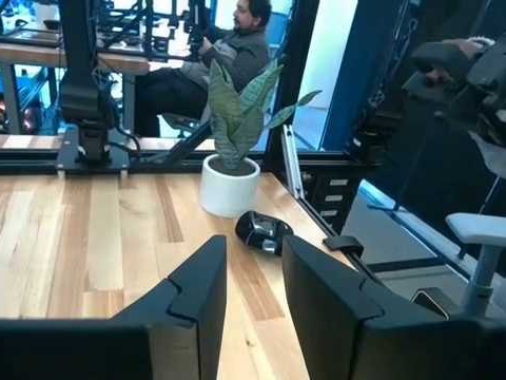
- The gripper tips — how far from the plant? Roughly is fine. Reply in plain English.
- 0.41 metres from the fingertips.
